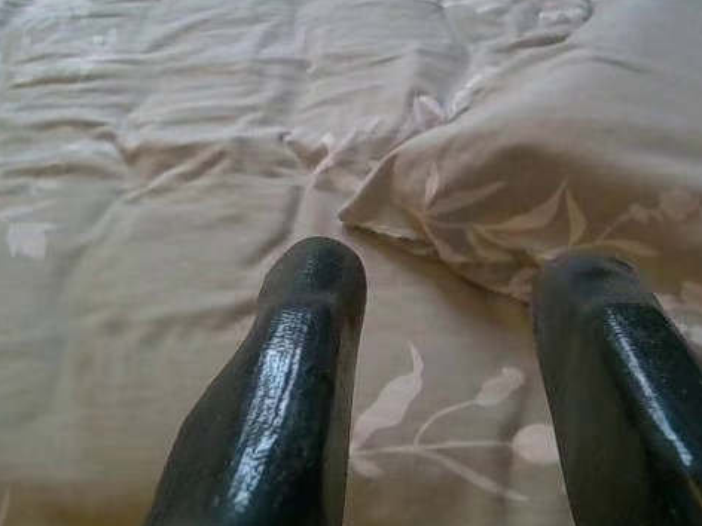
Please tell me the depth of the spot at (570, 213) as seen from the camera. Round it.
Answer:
31 centimetres
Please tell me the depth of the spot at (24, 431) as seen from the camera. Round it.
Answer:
36 centimetres
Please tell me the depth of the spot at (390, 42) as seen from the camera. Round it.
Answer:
52 centimetres
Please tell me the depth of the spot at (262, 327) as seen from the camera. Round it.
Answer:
7 centimetres
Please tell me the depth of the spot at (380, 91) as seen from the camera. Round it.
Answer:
48 centimetres
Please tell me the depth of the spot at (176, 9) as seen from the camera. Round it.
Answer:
58 centimetres
